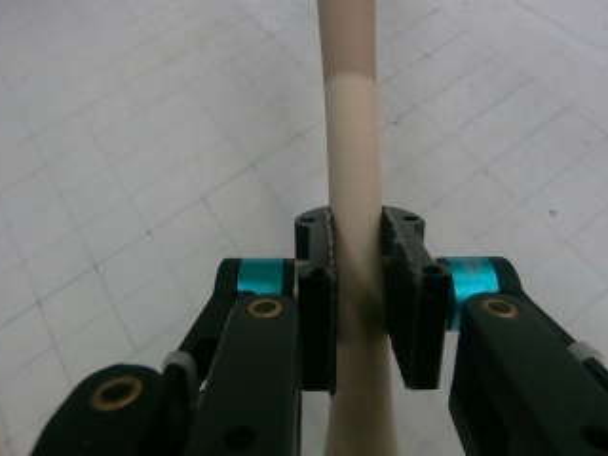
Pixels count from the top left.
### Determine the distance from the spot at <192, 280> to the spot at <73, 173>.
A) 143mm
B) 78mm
B

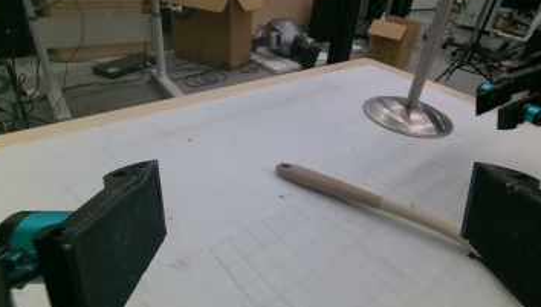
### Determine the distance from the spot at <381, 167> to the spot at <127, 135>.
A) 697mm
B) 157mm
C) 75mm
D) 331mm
D

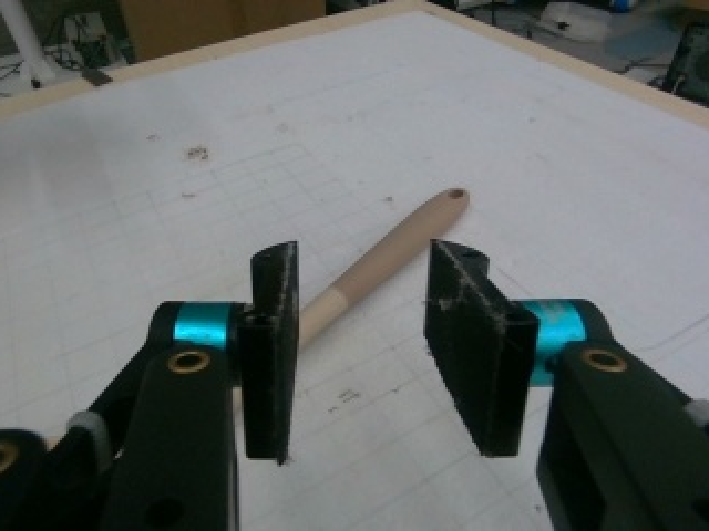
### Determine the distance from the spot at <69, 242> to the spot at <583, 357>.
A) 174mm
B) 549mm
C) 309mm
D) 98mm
C

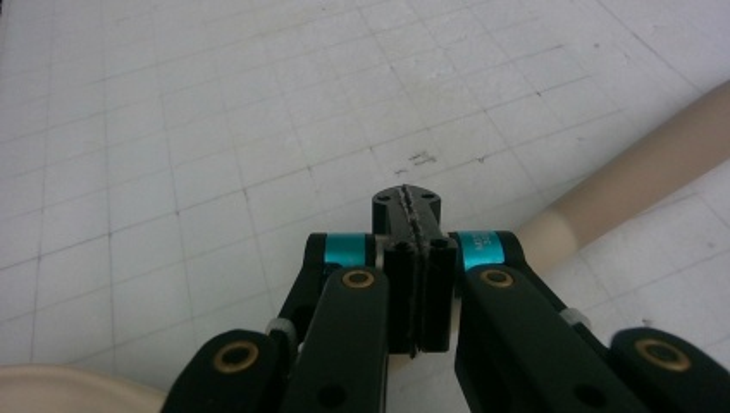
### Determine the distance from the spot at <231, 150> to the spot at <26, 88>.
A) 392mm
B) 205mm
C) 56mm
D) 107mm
D

